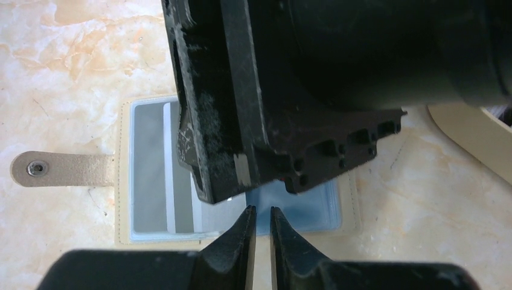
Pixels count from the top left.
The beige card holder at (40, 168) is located 15.0 cm from the end effector's fingertips.
